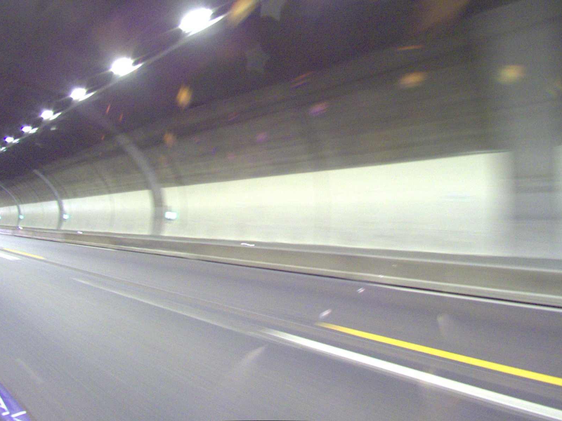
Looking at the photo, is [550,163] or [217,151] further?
[217,151]

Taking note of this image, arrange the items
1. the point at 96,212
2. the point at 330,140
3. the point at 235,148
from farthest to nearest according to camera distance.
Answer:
1. the point at 96,212
2. the point at 235,148
3. the point at 330,140

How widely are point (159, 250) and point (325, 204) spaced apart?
6676mm

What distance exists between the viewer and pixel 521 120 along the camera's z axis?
9802mm

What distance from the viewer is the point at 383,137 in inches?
480

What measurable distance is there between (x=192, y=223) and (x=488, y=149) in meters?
15.0

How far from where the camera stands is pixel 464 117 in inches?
415

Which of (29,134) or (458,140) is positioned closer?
(458,140)

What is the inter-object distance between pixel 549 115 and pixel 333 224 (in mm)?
7352

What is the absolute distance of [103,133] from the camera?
21411mm

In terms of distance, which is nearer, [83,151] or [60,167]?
[83,151]

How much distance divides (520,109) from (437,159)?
2488mm

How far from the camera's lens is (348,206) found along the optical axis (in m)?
13.7

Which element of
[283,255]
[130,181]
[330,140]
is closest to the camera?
[283,255]

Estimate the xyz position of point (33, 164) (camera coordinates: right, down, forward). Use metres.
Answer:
(-23.72, -4.30, 32.68)

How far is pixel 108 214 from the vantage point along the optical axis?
27637mm

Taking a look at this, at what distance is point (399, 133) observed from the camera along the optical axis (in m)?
11.9

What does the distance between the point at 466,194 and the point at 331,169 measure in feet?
16.0

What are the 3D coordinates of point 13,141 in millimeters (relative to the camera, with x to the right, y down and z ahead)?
(-21774, -5437, 27672)

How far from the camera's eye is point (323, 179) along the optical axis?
14.3m

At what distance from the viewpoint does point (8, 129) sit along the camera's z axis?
25.4m

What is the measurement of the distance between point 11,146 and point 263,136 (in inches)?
1081

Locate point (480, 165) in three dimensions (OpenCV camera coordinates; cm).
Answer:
(598, -133, 1076)
